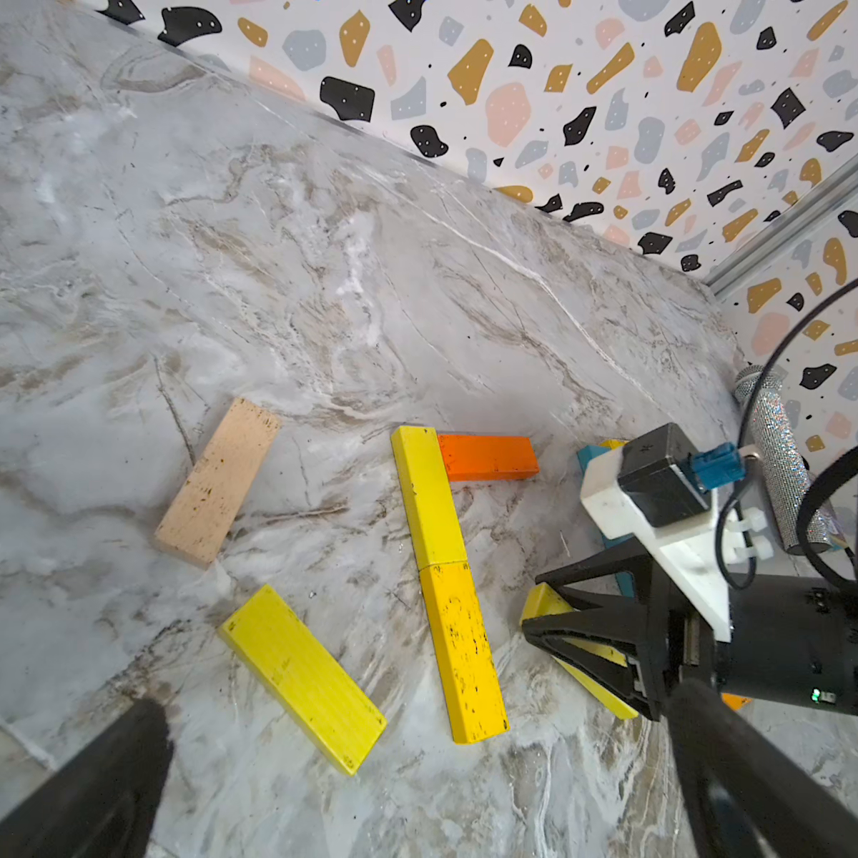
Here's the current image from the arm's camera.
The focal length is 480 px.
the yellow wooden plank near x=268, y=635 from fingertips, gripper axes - 6.3 cm to the left / 9.2 cm down / 10.6 cm forward
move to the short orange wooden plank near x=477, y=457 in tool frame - 5.5 cm to the right / 7.5 cm down / 24.2 cm forward
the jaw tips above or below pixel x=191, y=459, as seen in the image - Below
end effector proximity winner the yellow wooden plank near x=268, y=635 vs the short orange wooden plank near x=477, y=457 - The yellow wooden plank
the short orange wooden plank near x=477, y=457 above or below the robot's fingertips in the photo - Above
